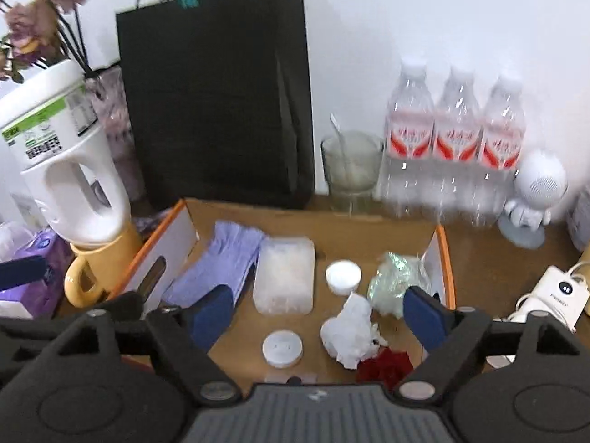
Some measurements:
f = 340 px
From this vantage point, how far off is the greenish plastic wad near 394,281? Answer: 0.331 meters
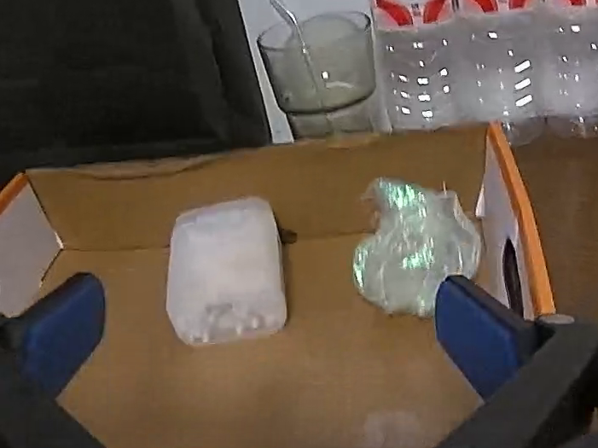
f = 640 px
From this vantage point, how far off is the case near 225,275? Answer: 0.345 meters
